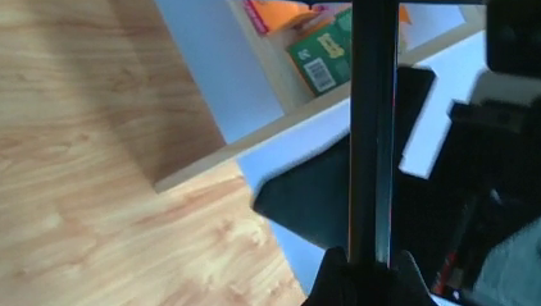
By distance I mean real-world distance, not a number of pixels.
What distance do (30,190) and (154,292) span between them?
0.545 feet

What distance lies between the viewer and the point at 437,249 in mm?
230

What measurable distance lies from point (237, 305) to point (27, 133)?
1.057 feet

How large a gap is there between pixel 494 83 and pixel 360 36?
189 mm

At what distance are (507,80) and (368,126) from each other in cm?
19.0

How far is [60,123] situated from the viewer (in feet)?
2.108

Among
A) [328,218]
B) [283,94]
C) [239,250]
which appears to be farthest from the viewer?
[239,250]

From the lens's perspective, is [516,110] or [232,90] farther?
[232,90]

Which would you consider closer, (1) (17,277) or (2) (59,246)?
(1) (17,277)

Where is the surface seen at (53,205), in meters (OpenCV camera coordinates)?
(-0.207, 0.053, 0.586)

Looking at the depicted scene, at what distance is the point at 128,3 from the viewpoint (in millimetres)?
840

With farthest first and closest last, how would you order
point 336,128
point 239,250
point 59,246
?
point 336,128 > point 239,250 > point 59,246

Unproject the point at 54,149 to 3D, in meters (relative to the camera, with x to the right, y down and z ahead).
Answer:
(-0.216, -0.002, 0.620)

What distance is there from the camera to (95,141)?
670mm

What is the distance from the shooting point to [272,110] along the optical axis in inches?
34.40

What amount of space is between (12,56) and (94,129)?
0.348 feet

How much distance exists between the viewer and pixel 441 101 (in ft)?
2.553

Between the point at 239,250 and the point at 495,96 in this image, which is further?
the point at 239,250

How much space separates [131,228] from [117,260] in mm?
47

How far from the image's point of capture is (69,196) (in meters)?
0.608

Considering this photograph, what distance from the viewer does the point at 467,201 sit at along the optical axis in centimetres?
23.5

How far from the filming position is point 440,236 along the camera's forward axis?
0.763 feet

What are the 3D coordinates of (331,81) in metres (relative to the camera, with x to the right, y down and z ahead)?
(0.072, -0.083, 0.649)
